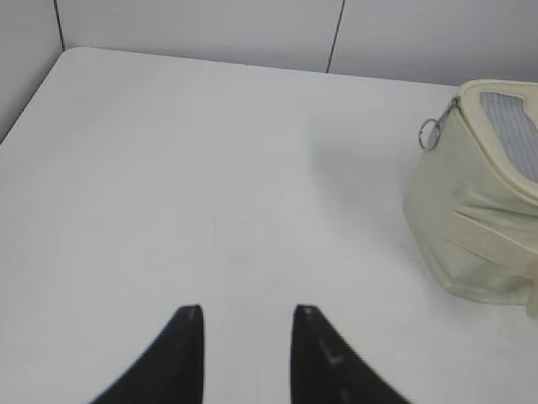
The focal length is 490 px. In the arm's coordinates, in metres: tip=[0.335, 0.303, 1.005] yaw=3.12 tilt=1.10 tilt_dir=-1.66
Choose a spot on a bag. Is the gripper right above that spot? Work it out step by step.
Bag: pixel (477, 222)
Spot straight below the gripper: below the picture
Error right in the picture: about 0.203 m
Error up in the picture: about 0.194 m
Picture right, in the arm's axes = (cos(yaw), sin(yaw)) = (cos(3.12), sin(3.12)) = (-1.000, 0.022)
Picture up, in the arm's axes = (-sin(yaw), cos(yaw)) = (-0.022, -1.000)
Move = error right * picture right + error up * picture up = 0.203 * (-1.000, 0.022) + 0.194 * (-0.022, -1.000) = (-0.207, -0.190) m
Goal = tip + move = (0.335, 0.303) + (-0.207, -0.190) = (0.128, 0.113) m
Distance to move = sqrt((-0.207)^2 + (-0.190)^2) = 0.281 m
Lined up (within 0.02 m)? 0.281 >= 0.02, so no
